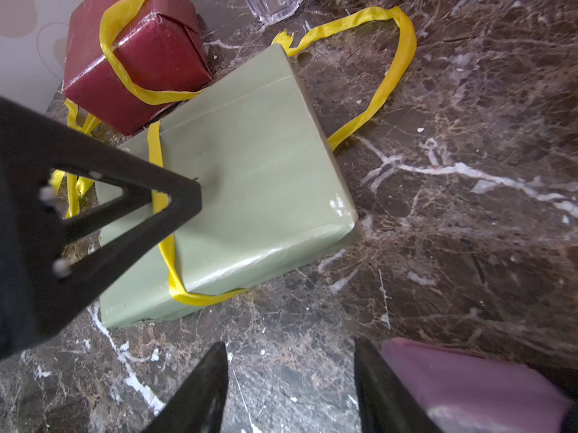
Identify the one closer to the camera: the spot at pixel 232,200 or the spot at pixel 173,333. The spot at pixel 232,200 is nearer the lens.
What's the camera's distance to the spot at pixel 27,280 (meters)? That's 0.067 m.
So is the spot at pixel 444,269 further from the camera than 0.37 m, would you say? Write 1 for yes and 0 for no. 0
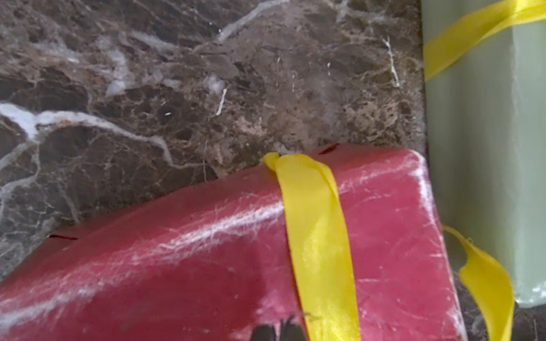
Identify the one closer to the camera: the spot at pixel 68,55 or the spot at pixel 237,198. The spot at pixel 237,198 is nearer the lens.
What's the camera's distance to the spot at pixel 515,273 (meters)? That's 0.154 m.
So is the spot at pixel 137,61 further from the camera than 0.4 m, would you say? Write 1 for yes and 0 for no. 0
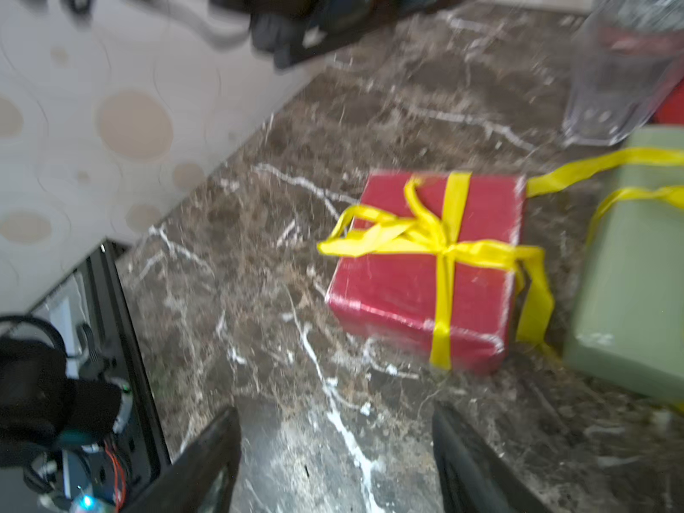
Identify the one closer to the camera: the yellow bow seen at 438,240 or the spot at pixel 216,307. The yellow bow seen at 438,240 is nearer the lens.
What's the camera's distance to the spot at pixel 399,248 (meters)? That's 0.230 m.
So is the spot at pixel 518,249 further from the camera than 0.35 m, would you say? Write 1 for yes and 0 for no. 0
